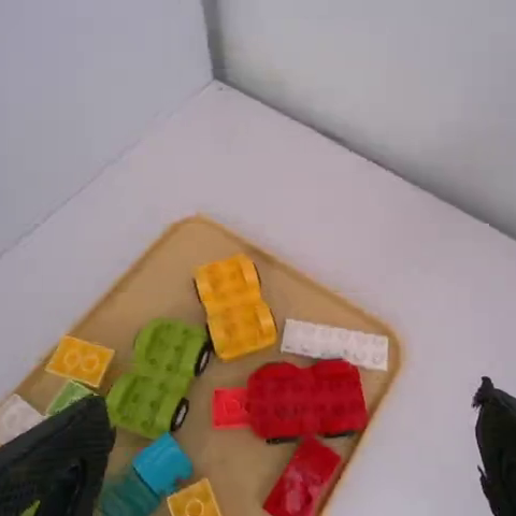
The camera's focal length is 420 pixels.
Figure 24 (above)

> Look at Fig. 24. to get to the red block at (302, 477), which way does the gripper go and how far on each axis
0.008 meters right / 0.215 meters down / 0.144 meters forward
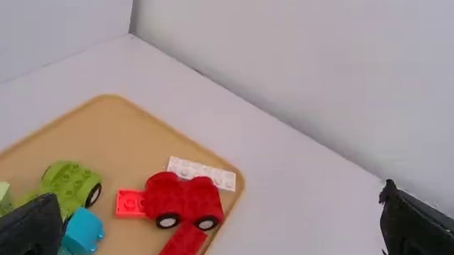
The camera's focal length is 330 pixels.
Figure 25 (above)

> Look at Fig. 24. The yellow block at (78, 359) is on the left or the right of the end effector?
left
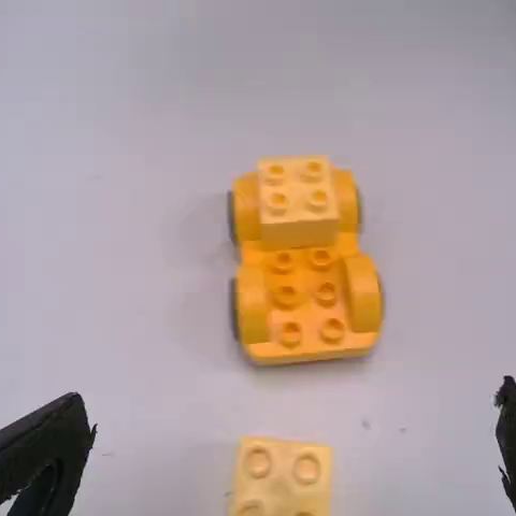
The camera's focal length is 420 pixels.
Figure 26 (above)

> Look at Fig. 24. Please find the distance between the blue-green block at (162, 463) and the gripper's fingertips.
0.263 meters
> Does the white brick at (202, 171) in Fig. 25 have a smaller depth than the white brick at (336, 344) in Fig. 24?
no
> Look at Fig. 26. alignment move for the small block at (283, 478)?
0.003 meters left / 0.047 meters down
